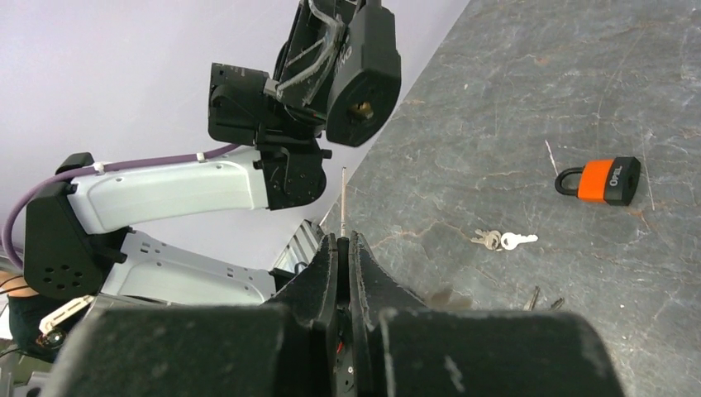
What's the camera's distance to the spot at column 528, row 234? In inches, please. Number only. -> 15.8
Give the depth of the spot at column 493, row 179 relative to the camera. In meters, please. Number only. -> 0.471
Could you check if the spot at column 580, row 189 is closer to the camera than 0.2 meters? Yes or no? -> No
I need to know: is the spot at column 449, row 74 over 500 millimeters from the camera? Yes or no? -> Yes
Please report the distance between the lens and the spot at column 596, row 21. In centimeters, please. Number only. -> 44.7
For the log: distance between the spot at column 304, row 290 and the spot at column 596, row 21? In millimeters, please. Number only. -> 545
